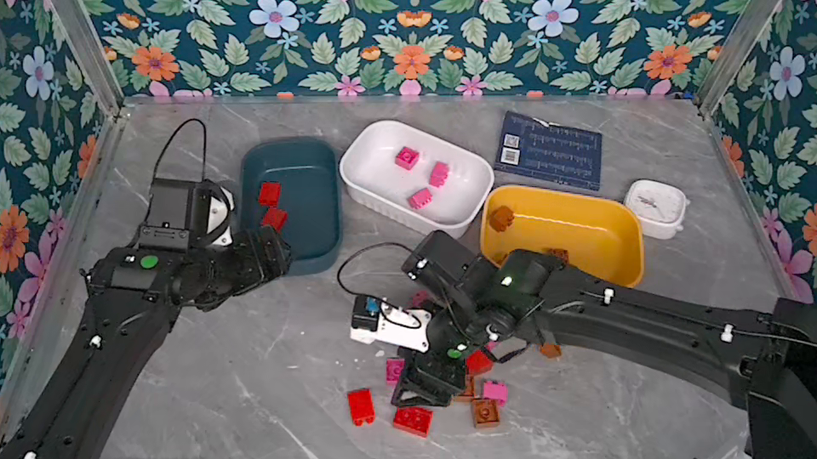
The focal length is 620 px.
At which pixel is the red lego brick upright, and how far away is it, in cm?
(361, 402), 85.4 cm
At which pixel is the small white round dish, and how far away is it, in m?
(660, 207), 1.024 m
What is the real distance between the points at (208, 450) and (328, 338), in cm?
21.5
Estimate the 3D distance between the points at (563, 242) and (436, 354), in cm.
40.8
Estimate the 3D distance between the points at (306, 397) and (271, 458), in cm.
8.8
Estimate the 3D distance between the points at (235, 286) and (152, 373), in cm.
27.6
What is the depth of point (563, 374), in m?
0.885
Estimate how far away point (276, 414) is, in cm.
85.7
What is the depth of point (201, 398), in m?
0.868
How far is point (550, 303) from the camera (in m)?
0.562
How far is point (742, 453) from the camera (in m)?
0.529
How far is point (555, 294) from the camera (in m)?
0.567
